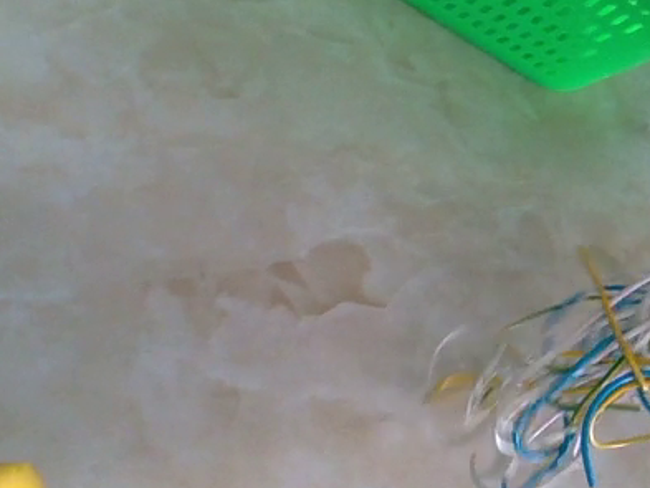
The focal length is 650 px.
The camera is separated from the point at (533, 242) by 28.4 cm.
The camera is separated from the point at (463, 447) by 23.7 cm.
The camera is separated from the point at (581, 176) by 31.2 cm.
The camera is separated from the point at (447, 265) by 26.0 cm.
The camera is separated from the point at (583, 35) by 26.4 cm.
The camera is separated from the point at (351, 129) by 26.1 cm.
